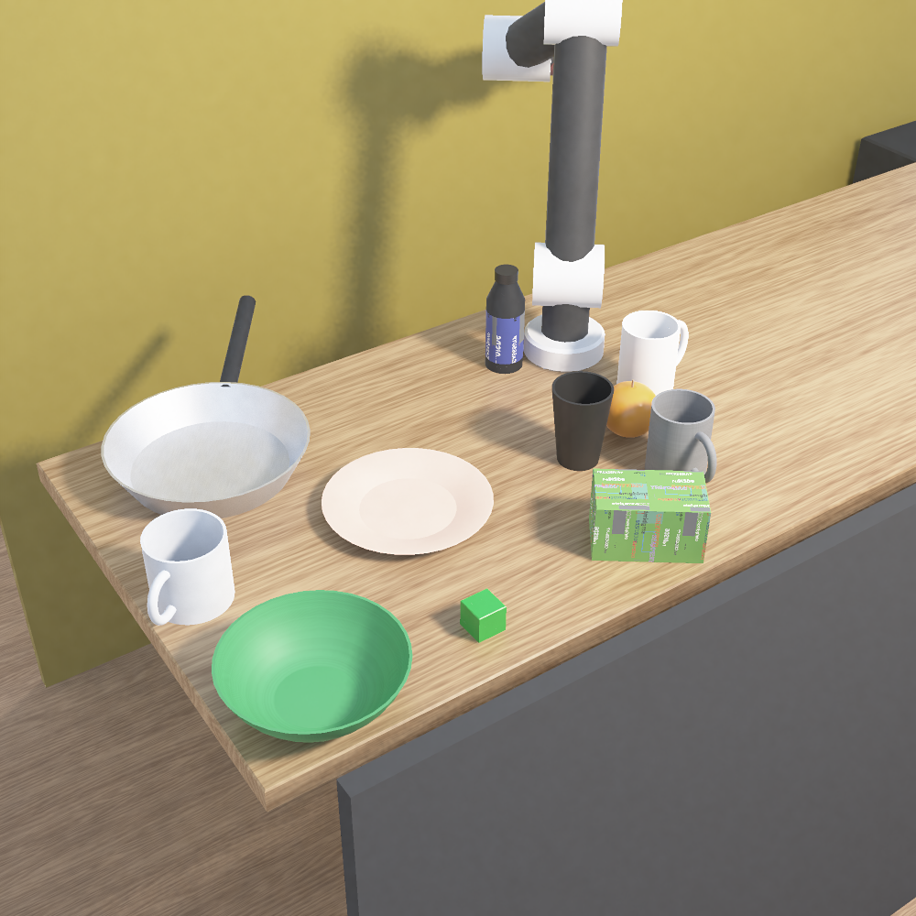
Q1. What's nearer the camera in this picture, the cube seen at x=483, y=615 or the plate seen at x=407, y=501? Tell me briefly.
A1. That would be the cube.

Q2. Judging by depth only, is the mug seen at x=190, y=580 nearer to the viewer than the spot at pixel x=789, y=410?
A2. yep

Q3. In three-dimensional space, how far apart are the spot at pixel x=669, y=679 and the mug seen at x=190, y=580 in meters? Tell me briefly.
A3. Best guess: 0.49 m.

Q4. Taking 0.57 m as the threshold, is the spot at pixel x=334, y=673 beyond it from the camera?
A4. yep

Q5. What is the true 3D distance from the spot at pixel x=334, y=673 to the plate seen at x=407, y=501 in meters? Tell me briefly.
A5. Around 0.28 m, point to point.

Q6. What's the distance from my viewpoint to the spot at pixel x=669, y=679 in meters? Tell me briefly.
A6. That's 1.08 m.

